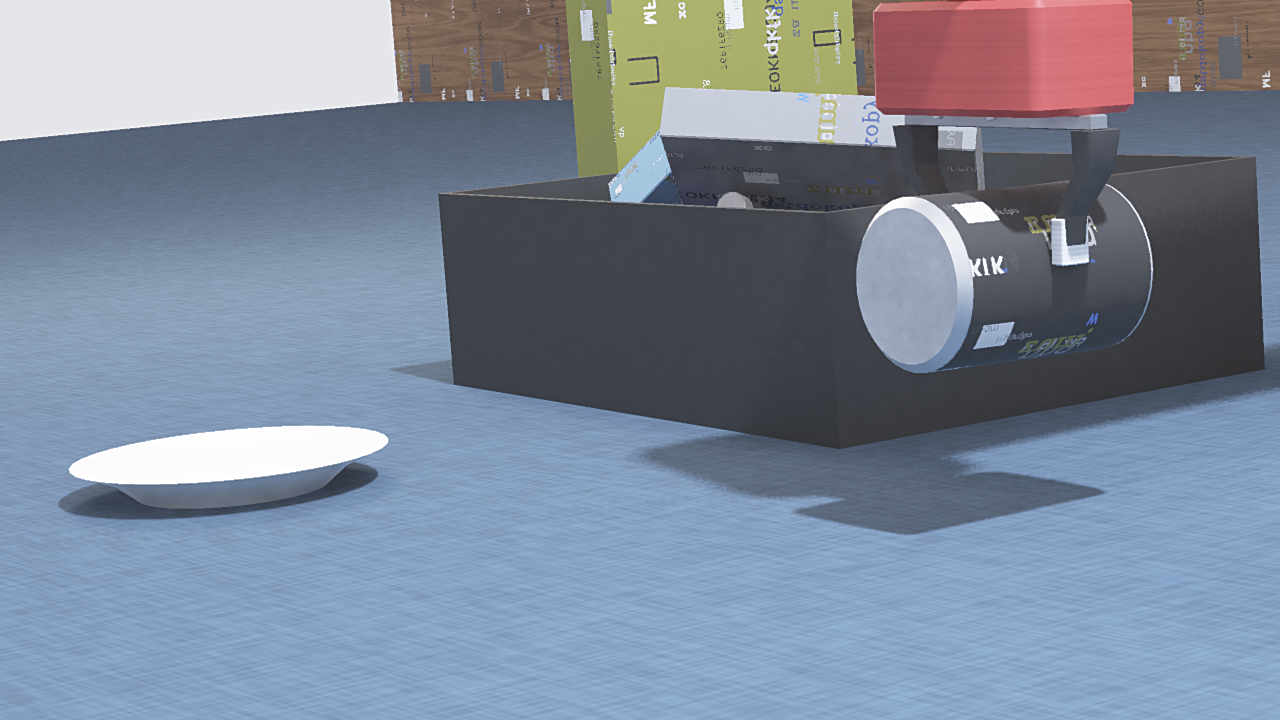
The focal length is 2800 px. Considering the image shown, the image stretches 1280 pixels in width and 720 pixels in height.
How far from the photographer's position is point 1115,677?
3.074 ft

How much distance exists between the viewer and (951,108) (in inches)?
46.23

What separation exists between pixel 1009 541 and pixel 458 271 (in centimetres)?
63.5

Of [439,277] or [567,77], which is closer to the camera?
[439,277]

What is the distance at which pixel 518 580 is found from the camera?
1.16m

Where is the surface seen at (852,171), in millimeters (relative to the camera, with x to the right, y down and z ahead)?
(121, -108, 1601)

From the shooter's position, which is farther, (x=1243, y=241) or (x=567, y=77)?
(x=567, y=77)

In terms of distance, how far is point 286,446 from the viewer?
1.48 metres

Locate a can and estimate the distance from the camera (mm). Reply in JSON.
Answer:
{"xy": [998, 278], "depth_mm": 1149}

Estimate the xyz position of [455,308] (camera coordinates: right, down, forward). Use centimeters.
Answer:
(-11.4, -3.2, 173.7)

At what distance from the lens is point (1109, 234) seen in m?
1.19

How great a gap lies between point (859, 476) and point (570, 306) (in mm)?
329

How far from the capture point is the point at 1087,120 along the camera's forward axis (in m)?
1.14

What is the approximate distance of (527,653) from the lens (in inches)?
40.58

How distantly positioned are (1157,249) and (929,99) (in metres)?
0.38

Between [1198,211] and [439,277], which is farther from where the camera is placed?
[439,277]

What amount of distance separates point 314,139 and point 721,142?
3.52 meters

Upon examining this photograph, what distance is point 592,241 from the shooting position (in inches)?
62.62
